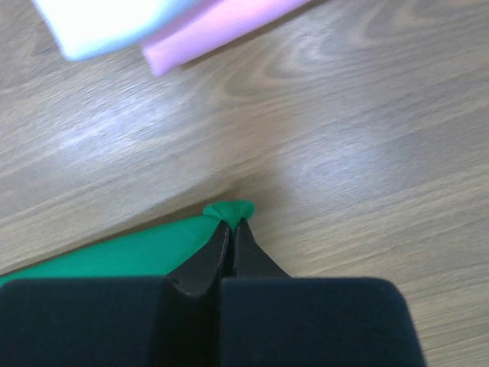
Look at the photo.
finger-to-green cloth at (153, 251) gap: 2.2 inches
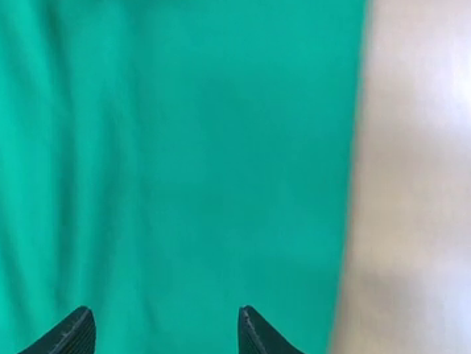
finger-to-green cloth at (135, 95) gap: 5.3 inches
